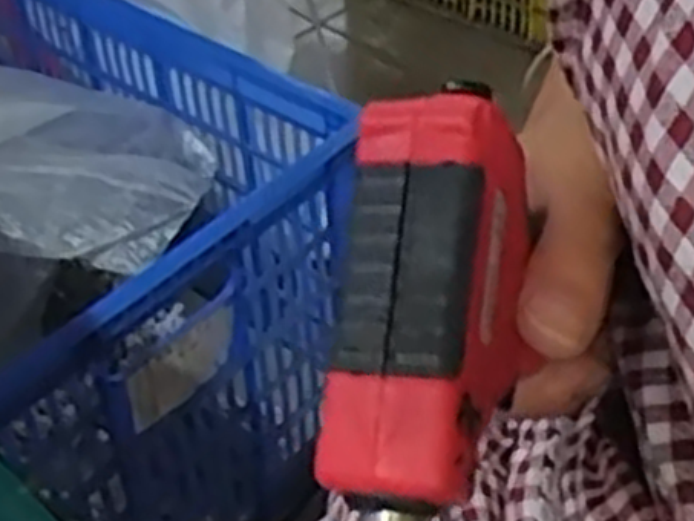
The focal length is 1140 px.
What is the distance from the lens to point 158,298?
83.0cm

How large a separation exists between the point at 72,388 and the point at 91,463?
0.083 m

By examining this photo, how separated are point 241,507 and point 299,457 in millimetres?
70

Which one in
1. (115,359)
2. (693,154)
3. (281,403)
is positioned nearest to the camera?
(693,154)

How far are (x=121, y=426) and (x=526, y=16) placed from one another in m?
1.052

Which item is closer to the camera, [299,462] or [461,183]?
[461,183]

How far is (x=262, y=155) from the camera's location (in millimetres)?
1078

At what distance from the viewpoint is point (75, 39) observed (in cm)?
119.3

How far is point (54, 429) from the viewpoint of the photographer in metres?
0.812

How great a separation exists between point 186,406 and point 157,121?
29.8 centimetres

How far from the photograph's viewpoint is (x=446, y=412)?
217 mm

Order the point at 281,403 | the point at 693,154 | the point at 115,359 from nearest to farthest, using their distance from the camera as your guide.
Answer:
the point at 693,154, the point at 115,359, the point at 281,403

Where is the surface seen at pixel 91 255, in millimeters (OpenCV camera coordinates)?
(-208, -5, 945)

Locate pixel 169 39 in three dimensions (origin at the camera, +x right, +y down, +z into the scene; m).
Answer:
(-0.170, -0.212, 1.091)

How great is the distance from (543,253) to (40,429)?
59.9 cm

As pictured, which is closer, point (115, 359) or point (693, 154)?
point (693, 154)

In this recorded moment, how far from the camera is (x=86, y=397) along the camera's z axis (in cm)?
82.3

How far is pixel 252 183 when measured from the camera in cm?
107.9

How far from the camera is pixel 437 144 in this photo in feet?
0.756

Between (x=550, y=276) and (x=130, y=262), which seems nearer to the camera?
(x=550, y=276)

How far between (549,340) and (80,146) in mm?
813

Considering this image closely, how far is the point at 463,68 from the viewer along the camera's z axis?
71.78 inches

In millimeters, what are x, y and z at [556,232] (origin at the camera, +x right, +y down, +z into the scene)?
(50, -7, 272)
